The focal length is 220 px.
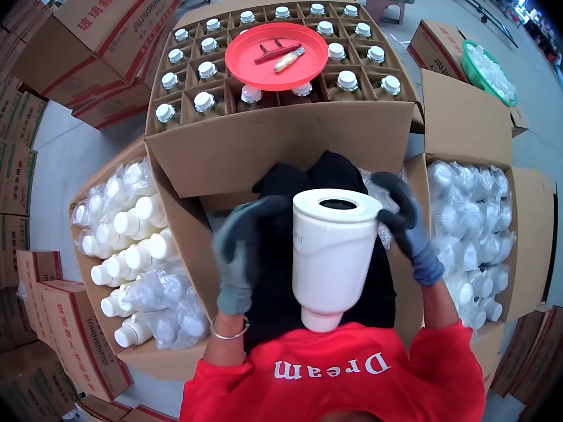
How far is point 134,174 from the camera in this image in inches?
22.14

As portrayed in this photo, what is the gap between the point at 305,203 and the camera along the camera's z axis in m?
0.296

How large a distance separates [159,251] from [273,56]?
628 mm

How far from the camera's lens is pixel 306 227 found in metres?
0.276

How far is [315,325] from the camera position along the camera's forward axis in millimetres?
349

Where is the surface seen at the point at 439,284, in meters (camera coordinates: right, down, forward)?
(0.251, 0.116, 0.260)

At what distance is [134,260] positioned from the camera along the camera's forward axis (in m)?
0.581

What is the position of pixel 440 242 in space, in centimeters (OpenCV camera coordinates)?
(48.2, 9.5, 51.6)

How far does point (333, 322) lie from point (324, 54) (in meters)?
0.555

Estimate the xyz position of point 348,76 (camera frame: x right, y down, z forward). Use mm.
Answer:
(157, -308, 409)

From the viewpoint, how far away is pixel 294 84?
16.23 inches

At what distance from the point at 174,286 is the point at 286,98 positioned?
0.598 metres

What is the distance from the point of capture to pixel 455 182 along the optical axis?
0.527 m

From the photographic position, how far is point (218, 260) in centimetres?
25.3

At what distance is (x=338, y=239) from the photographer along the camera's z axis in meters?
0.268

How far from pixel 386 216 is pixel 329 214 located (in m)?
0.075

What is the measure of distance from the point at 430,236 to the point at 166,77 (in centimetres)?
87.3
